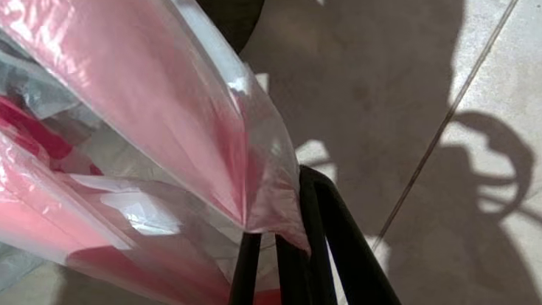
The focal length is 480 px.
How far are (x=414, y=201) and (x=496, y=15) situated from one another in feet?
0.42

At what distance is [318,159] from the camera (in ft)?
1.13

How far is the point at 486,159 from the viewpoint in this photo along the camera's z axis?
31.9cm

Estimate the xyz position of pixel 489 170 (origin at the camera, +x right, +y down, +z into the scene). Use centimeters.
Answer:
(14.5, 1.3, 32.0)

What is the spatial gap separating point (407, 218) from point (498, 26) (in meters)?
0.14

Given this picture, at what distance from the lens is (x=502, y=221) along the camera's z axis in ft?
1.07

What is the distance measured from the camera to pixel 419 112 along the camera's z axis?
320 millimetres

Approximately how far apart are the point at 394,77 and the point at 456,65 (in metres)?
0.04

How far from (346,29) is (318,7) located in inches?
0.90

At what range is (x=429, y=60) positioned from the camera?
310mm

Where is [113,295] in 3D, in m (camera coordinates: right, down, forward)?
(-0.145, 0.130, 0.420)

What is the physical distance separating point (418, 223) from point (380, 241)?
30 millimetres

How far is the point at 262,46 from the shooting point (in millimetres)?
332

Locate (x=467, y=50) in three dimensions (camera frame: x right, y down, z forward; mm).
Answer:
(121, -62, 304)

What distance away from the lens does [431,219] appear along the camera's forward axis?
1.103ft

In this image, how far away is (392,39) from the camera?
0.31m

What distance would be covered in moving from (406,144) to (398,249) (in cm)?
7.9

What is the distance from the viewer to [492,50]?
301mm
